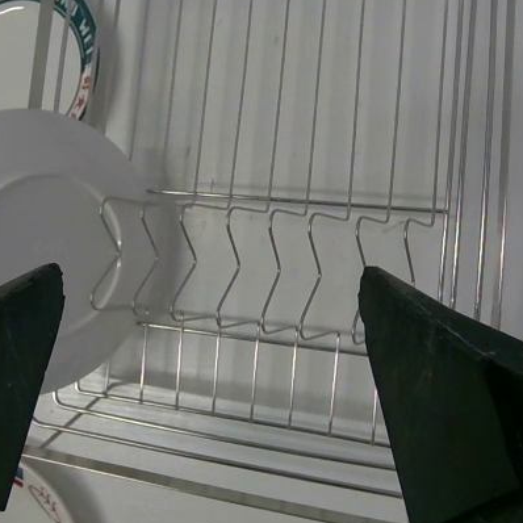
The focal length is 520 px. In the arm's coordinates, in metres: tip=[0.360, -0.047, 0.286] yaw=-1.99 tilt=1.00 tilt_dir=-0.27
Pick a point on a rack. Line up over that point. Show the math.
Rack: at (305, 83)
Where the gripper would land: (303, 271)
Error right in the image ≈ 0.005 m
Error up in the image ≈ 0.151 m
Image right, in the arm's axes = (cos(yaw), sin(yaw)) = (cos(-1.99), sin(-1.99)) = (-0.407, -0.913)
Image up, in the arm's axes = (-sin(yaw), cos(yaw)) = (0.913, -0.407)
Move = error right × image right + error up × image up = 0.005 × (-0.407, -0.913) + 0.151 × (0.913, -0.407) = (0.136, -0.066) m
Goal = tip + move = (0.360, -0.047) + (0.136, -0.066) = (0.496, -0.113) m
Distance to move = √(0.136² + (-0.066)²) = 0.151 m
Lined up already (within 0.02 m)? 0.151 ≥ 0.02, so no
